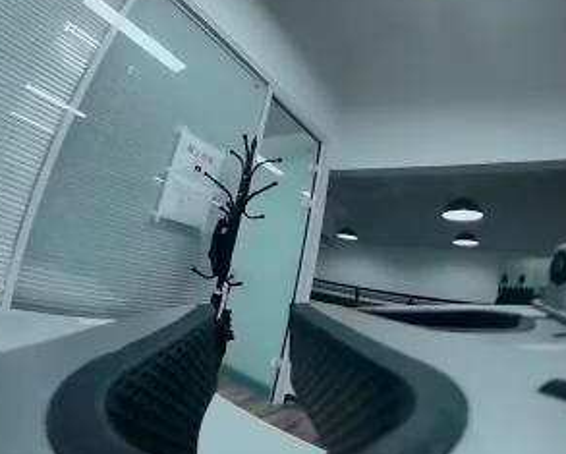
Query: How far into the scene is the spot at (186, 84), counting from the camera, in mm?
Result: Roughly 1301 millimetres
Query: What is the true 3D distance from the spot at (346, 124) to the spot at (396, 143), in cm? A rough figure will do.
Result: Roughly 55 centimetres
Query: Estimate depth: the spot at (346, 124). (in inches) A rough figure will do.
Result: Roughly 104 inches
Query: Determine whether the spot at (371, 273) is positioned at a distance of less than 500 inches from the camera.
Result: Yes
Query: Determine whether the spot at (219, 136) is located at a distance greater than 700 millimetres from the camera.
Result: Yes
